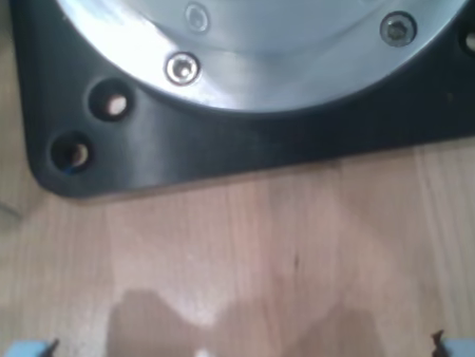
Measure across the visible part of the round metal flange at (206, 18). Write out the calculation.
True span ≈ 9.3 cm
Edges: (69, 18), (453, 18)
Span in the image = 453 - 69 = 384 px
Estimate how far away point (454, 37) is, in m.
0.152
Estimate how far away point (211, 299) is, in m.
0.170
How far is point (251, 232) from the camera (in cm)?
17.1
